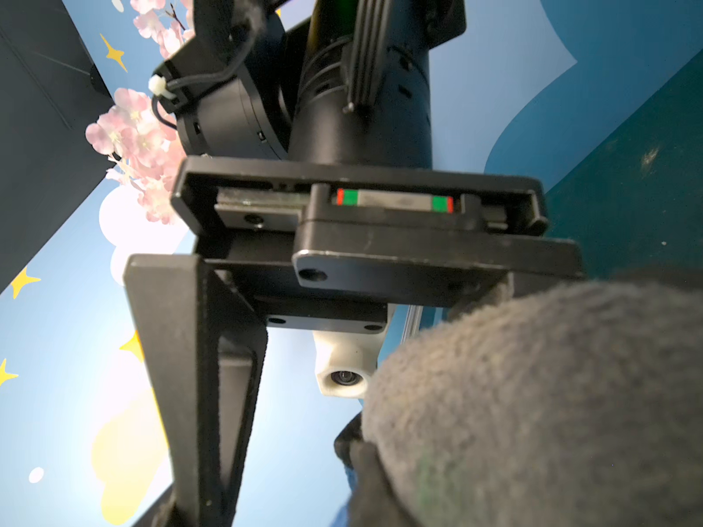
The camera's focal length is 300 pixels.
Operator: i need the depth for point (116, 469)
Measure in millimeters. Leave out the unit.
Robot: 492
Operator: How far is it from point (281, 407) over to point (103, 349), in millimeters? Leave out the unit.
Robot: 376
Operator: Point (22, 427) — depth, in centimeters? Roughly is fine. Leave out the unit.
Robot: 50
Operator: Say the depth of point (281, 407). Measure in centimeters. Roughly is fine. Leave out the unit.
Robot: 57
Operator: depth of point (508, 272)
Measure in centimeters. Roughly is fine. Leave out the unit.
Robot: 7
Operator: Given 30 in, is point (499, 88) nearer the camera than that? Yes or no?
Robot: yes
